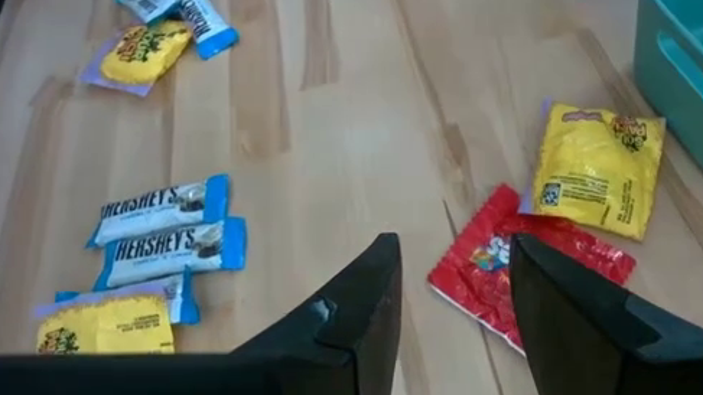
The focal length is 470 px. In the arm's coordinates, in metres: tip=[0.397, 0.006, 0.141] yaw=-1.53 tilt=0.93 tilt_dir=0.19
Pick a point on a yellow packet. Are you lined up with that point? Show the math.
Yellow packet: at (596, 169)
Going straight down, the gripper lands at: (501, 371)
Gap right in the picture ≈ 0.060 m
Gap up in the picture ≈ 0.097 m
Picture right, in the arm's axes = (cos(yaw), sin(yaw)) = (cos(-1.53), sin(-1.53)) = (0.041, -0.999)
Picture up, in the arm's axes = (-sin(yaw), cos(yaw)) = (0.999, 0.041)
Move = gap right × picture right + gap up × picture up = 0.060 × (0.041, -0.999) + 0.097 × (0.999, 0.041) = (0.099, -0.056) m
Goal = tip + move = (0.397, 0.006) + (0.099, -0.056) = (0.496, -0.050) m
Distance to move = √(0.099² + (-0.056)²) = 0.114 m
Lined up (within 0.02 m)? 0.114 ≥ 0.02, so no
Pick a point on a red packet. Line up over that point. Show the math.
Red packet: at (479, 265)
Going straight down, the gripper lands at: (501, 371)
Gap right in the picture ≈ -0.007 m
Gap up in the picture ≈ 0.052 m
Picture right, in the arm's axes = (cos(yaw), sin(yaw)) = (cos(-1.53), sin(-1.53)) = (0.041, -0.999)
Picture up, in the arm's axes = (-sin(yaw), cos(yaw)) = (0.999, 0.041)
Move = gap right × picture right + gap up × picture up = -0.007 × (0.041, -0.999) + 0.052 × (0.999, 0.041) = (0.052, 0.009) m
Goal = tip + move = (0.397, 0.006) + (0.052, 0.009) = (0.449, 0.015) m
Distance to move = √(0.052² + 0.009²) = 0.053 m
Lined up before moving (within 0.02 m)? 0.053 ≥ 0.02, so no
